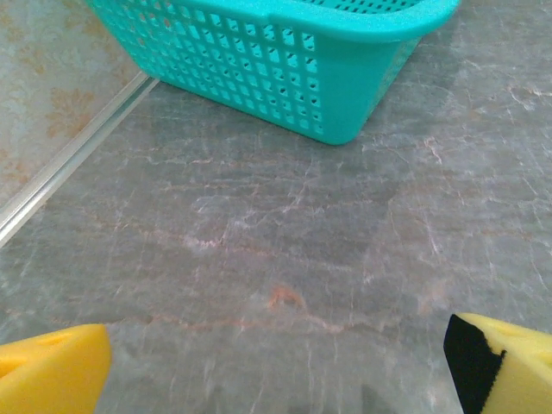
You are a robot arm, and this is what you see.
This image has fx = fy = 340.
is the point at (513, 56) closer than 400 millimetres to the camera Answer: Yes.
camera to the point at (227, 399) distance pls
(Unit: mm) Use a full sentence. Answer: The z-distance from the camera to the point at (227, 399) is 152 millimetres.
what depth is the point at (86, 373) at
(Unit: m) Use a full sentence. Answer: Measured from the camera, the point at (86, 373) is 0.081 metres away.
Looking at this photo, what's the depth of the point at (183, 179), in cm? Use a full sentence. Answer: From the viewpoint of this photo, the point at (183, 179) is 22.5 centimetres away.
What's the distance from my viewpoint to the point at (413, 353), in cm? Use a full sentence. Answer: The point at (413, 353) has a depth from the camera of 15.7 centimetres.
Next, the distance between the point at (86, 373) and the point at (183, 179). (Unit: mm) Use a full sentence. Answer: The vector from the point at (86, 373) to the point at (183, 179) has a length of 156 millimetres.
